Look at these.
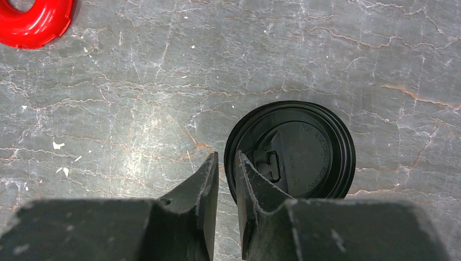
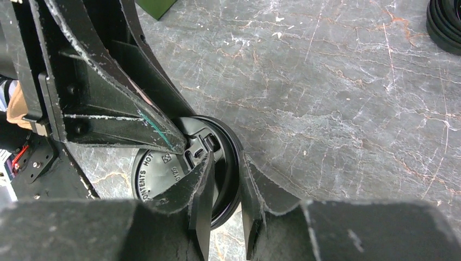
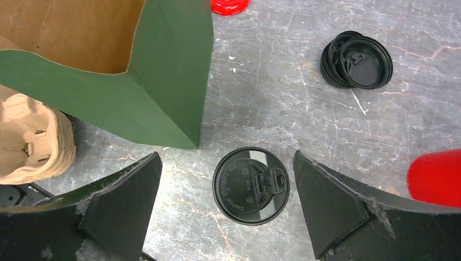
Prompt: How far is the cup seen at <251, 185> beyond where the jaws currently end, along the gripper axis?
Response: 37 millimetres

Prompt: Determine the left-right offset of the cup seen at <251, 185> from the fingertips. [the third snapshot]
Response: right 26 millimetres

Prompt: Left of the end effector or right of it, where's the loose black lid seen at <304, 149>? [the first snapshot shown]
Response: right

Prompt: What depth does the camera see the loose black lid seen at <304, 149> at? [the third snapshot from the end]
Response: 182 millimetres

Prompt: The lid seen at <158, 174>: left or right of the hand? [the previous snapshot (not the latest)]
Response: left

